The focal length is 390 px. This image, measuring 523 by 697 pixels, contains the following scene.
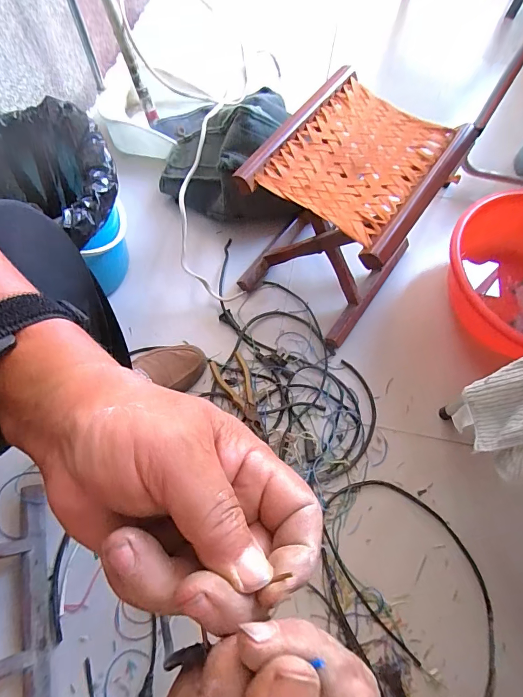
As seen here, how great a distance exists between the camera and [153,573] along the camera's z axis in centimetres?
14.2

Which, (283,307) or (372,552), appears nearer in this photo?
(372,552)

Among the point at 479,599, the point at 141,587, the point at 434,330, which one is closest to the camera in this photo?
the point at 141,587

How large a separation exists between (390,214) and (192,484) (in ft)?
1.631

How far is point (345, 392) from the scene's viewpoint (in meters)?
0.734

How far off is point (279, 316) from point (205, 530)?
66.6 cm

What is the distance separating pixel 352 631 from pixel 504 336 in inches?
21.77

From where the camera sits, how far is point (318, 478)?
2.202 feet

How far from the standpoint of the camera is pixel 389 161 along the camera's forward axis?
572mm

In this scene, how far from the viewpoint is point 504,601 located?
2.081ft

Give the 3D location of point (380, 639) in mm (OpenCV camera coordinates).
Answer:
(180, 439, 582)

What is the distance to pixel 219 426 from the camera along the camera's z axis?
17.2cm

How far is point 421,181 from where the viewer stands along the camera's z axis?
21.58 inches

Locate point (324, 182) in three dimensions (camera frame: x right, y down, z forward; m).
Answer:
(0.092, -0.244, 0.568)

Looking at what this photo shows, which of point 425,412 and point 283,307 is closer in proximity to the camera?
point 425,412

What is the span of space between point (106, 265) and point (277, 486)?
2.278ft

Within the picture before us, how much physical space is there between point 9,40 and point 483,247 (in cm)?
103.2

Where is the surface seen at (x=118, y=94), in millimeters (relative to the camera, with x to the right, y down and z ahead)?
(-363, -644, 980)

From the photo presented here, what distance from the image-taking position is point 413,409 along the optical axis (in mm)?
732

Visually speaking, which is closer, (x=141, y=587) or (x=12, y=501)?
(x=141, y=587)

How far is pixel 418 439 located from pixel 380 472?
3.90 inches

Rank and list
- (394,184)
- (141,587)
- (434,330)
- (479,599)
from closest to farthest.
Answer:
1. (141,587)
2. (394,184)
3. (479,599)
4. (434,330)

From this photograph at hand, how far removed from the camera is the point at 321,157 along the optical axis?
0.577 metres
